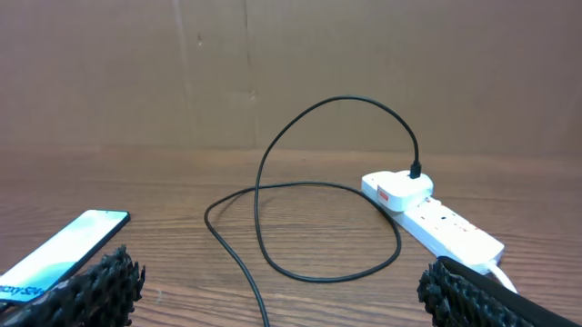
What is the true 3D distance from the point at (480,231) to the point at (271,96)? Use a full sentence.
The distance from the point at (480,231) to the point at (271,96) is 17.0 inches.
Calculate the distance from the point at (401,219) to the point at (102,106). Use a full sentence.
A straight line from the point at (401,219) to the point at (102,106) would be 26.6 inches long.
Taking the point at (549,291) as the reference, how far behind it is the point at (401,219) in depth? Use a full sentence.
From the camera, the point at (401,219) is more distant than the point at (549,291) by 3.7 inches.
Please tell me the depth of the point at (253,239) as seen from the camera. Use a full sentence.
Looking through the camera, the point at (253,239) is about 15.1 inches away.
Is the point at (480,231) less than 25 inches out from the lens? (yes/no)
yes
